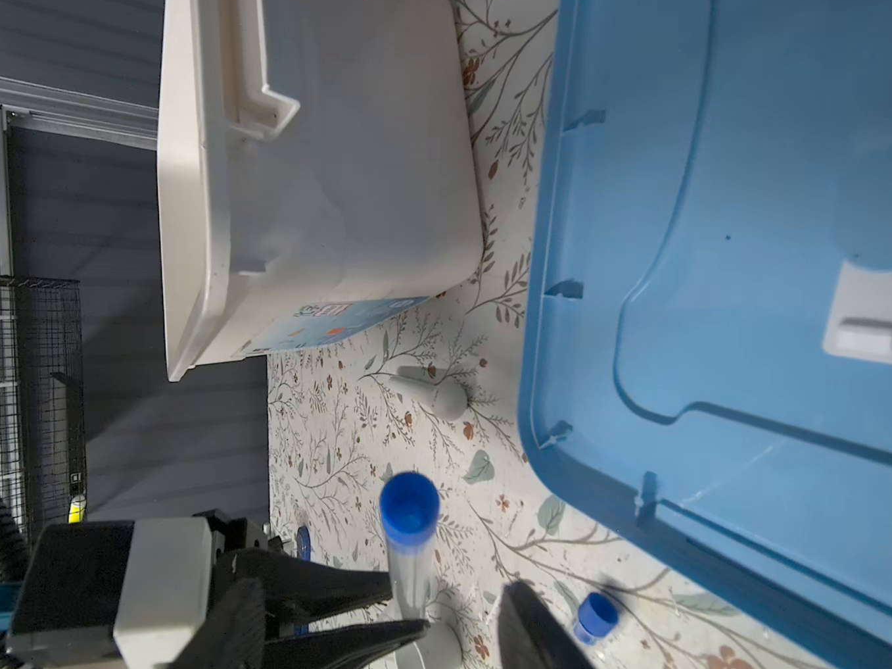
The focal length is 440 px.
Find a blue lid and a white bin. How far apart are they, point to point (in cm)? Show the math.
Blue lid: pixel (411, 499), depth ≈ 11.6 cm
White bin: pixel (319, 203), depth ≈ 21.3 cm
Difference across the image ≈ 11.0 cm
Depth difference = 21.3 - 11.6 = 9.7 cm
Distance = √(difference across the image² + depth difference²) = √(11.0² + 9.7²) = 14.7 cm
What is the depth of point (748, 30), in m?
0.155
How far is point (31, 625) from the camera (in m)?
0.113
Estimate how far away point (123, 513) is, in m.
0.726
